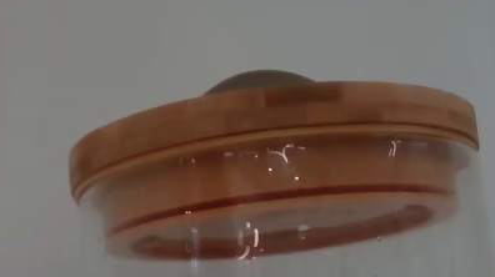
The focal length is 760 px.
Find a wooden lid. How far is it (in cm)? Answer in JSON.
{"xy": [235, 116], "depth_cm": 21.5}
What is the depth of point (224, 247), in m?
0.251
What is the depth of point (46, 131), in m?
0.378
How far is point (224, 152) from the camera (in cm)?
21.9
